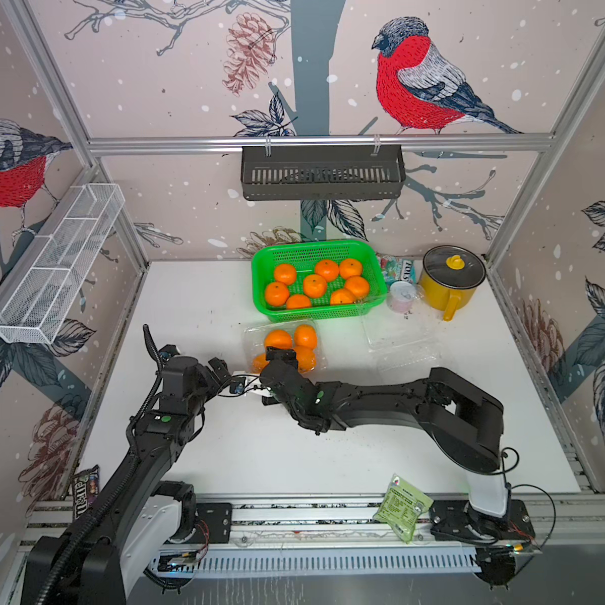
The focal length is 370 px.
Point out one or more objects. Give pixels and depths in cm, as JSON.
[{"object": "green snack packet", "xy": [397, 268], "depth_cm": 116.0}, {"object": "black wire shelf basket", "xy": [273, 173], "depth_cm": 107.8}, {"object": "green sachet on rail", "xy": [398, 509], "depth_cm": 75.4}, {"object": "yellow pot with lid", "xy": [450, 275], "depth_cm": 102.4}]
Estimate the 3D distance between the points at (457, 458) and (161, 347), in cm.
58.6
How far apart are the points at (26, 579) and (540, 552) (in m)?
0.831
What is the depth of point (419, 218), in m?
1.155
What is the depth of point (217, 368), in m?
0.790
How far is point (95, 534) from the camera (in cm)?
42.4
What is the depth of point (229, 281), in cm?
121.9
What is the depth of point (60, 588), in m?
0.429
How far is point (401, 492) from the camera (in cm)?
77.9
